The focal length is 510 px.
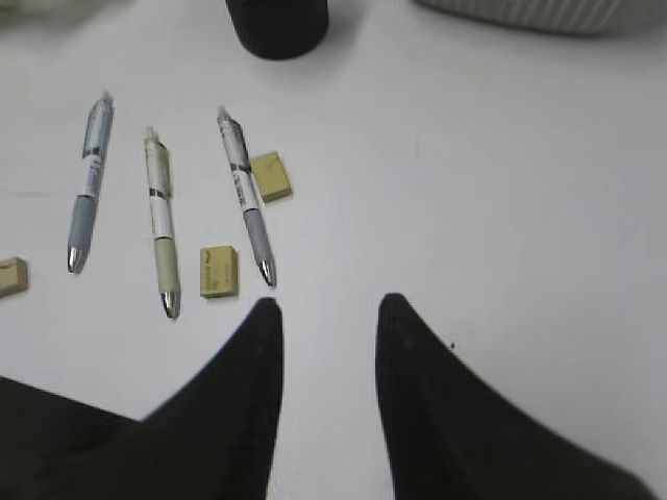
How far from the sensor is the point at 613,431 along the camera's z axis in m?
0.28

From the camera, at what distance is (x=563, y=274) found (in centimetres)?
31.2

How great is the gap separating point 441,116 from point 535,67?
8.1 centimetres

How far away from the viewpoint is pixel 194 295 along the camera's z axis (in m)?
0.32

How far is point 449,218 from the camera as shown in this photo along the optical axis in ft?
1.09

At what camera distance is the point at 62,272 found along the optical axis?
1.108 ft

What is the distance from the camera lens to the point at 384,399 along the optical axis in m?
0.11

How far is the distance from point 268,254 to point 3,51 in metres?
0.29

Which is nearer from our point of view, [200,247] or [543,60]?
[200,247]

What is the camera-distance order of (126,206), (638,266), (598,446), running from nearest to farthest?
1. (598,446)
2. (638,266)
3. (126,206)

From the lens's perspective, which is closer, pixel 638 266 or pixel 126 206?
pixel 638 266

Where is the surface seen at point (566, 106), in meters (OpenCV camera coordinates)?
(0.161, -0.086, 0.360)

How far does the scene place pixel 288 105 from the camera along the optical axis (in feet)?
1.24

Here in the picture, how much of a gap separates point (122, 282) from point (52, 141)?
0.431 ft

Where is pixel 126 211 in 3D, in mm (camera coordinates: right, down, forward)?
(-143, -13, 351)

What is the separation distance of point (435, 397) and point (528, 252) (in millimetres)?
263

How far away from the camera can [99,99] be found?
1.266 feet

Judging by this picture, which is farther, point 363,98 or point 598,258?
point 363,98

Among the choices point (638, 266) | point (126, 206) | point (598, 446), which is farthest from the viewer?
point (126, 206)

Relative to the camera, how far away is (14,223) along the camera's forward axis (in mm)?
355

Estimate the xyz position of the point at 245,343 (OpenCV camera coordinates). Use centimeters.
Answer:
(-1.7, 2.1, 9.4)

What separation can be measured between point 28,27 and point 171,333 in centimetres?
30.0

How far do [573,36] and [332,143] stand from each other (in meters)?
0.20
